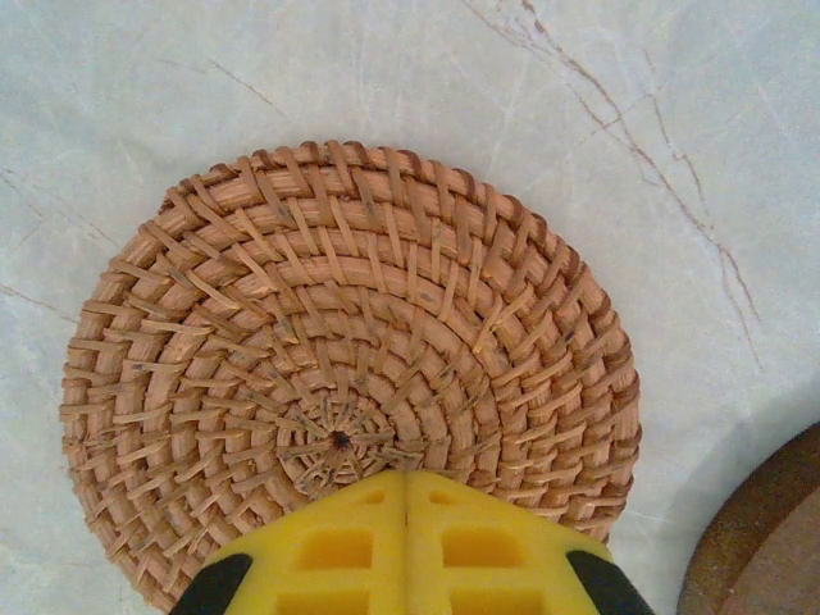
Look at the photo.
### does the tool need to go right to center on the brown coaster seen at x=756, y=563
yes

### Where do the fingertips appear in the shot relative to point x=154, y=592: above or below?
above

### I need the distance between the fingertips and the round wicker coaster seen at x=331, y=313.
0.037m

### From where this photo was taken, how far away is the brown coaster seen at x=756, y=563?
0.092m

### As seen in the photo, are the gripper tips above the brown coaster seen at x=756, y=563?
yes

